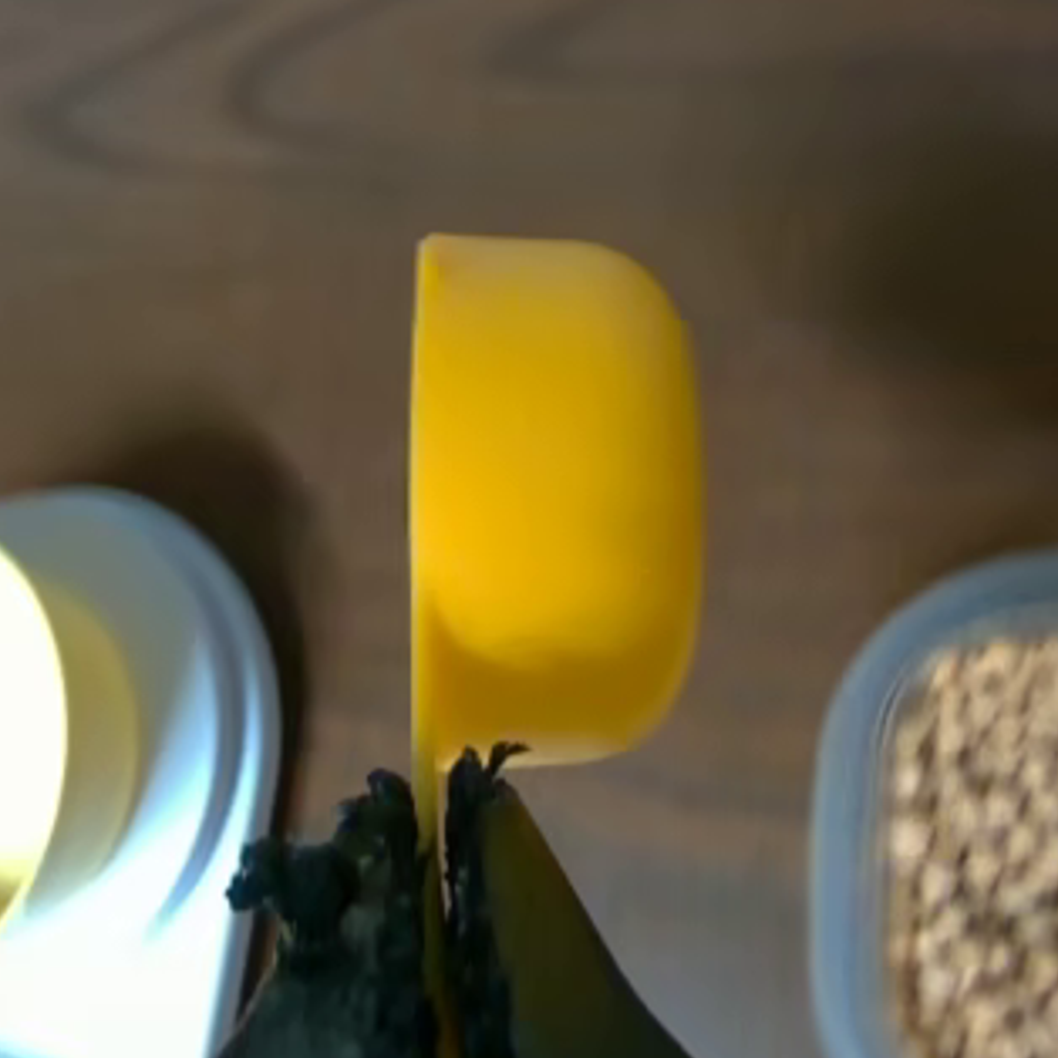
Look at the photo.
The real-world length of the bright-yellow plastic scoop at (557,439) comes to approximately 5.3 centimetres.
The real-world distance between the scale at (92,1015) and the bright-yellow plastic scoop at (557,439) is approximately 26.5 centimetres.
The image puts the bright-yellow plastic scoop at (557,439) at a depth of 10.2 centimetres.
